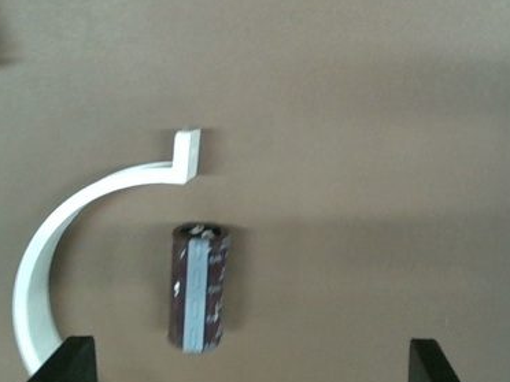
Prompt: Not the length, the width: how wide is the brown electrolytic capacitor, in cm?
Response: About 2.7 cm.

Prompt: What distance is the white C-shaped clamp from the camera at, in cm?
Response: About 27.9 cm.

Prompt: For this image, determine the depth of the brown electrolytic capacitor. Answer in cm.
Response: About 26.6 cm.

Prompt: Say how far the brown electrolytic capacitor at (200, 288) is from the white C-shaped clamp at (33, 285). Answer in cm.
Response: About 9.1 cm.

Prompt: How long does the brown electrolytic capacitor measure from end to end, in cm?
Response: About 6.6 cm.

